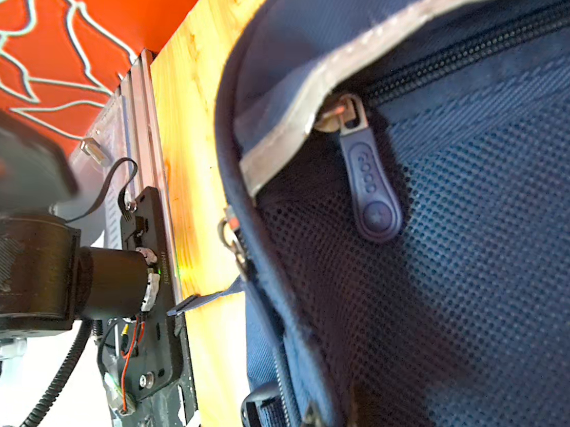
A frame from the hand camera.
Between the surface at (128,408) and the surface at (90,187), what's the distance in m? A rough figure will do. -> 0.31 metres
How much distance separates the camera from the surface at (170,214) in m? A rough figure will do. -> 0.39 metres
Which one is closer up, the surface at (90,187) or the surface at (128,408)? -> The surface at (128,408)
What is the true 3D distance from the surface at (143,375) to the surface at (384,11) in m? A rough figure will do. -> 0.36 metres
